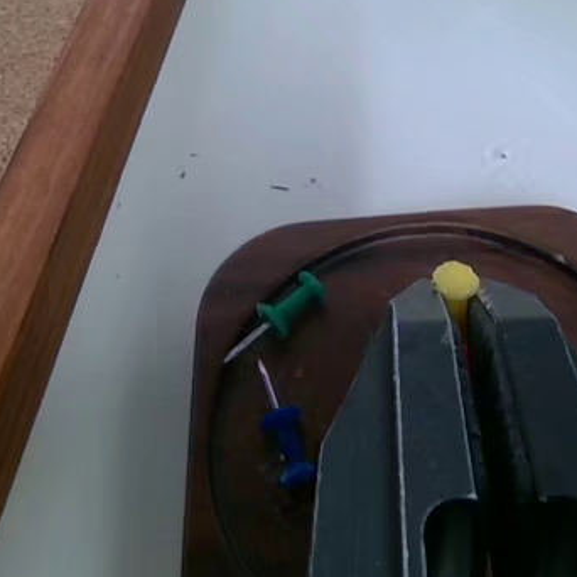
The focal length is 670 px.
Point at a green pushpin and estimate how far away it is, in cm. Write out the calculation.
Position in the image: (291, 311)
Edges: (237, 356), (316, 277)
Span in the image = sqrt((316 - 237)**2 + (356 - 277)**2) = 112 px
Actual span ~ 2.1 cm
Distance = focal length * actual span / span in the image = 670 * 2.1 / 112 = 12.6 cm
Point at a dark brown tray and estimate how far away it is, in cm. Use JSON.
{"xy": [230, 545], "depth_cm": 11.0}
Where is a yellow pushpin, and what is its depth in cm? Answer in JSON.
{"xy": [456, 279], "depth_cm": 9.6}
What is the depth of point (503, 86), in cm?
17.6
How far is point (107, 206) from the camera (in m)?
0.15
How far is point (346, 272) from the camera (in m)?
0.14
